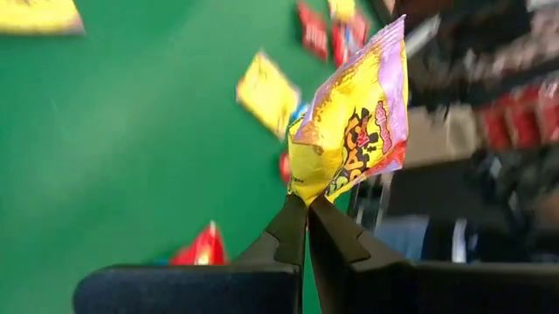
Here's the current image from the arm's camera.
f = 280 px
Query: I want to know how far the spot at (286,163) is from the camera.
Result: 350 mm
Query: The spot at (443,17) and the spot at (66,133): which of them is farther from the lens?
Result: The spot at (443,17)
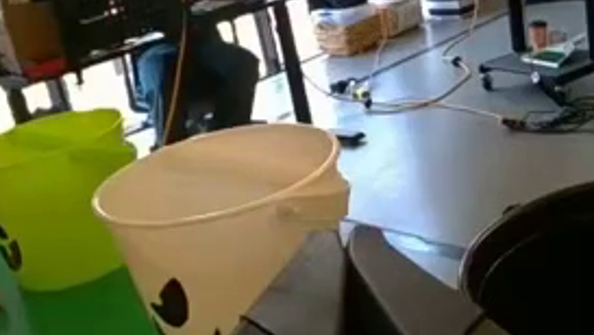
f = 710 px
Query: I want to know how far the spot at (294,162) is from the camera.
Result: 457 mm
Query: The spot at (553,11) and the spot at (240,246): which of them is farther from the lens?
Result: The spot at (553,11)
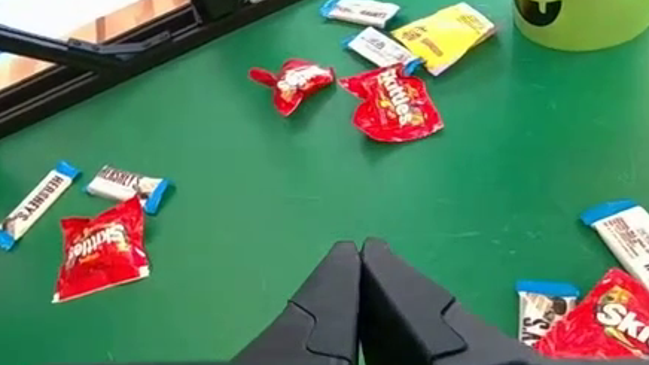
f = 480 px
Query: I want to know how far the spot at (460,61) is from the camera.
Result: 427 mm
Query: The spot at (252,146) and the spot at (445,315): which of them is farther from the lens?
Result: The spot at (252,146)
